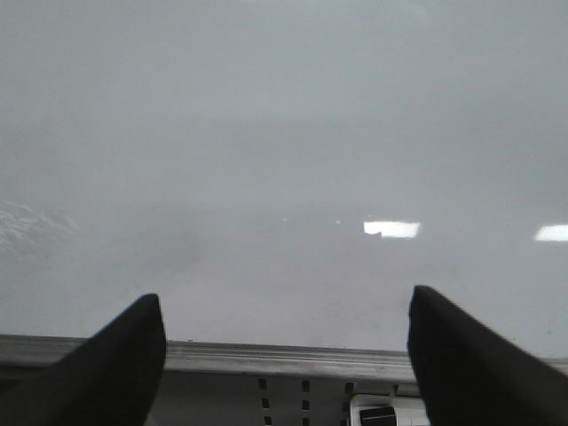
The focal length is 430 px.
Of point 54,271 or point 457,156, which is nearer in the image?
point 457,156

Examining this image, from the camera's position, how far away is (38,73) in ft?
0.934

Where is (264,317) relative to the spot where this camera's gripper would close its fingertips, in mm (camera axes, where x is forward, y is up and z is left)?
(167, -42, 15)

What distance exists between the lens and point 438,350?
0.320 feet

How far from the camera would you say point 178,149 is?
28.2 centimetres

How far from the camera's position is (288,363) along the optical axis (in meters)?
0.283

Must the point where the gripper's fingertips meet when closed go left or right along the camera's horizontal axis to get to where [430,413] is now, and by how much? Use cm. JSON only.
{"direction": "right", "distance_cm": 3.3}

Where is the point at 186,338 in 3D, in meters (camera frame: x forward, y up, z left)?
(0.291, -0.090, 0.067)

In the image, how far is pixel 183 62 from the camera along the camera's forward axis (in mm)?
277

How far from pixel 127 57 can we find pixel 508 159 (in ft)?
0.807

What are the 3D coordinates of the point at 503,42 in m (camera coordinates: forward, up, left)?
(0.262, 0.096, -0.129)

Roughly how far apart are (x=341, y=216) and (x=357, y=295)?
0.052 meters

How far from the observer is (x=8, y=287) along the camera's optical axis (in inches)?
11.74

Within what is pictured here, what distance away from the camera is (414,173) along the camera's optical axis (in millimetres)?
271

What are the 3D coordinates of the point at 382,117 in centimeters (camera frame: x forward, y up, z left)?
(27.0, 5.4, -5.9)

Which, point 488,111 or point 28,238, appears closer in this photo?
point 488,111

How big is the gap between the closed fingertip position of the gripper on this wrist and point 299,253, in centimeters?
16.3

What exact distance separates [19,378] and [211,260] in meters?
0.240

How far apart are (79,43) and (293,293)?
0.211 metres

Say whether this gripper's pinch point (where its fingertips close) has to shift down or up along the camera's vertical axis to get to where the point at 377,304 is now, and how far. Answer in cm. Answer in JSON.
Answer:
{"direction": "down", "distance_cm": 3.3}

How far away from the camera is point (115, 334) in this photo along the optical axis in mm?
90

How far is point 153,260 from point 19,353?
0.113m

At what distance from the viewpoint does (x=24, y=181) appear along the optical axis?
0.293m

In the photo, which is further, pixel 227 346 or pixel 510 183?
pixel 227 346
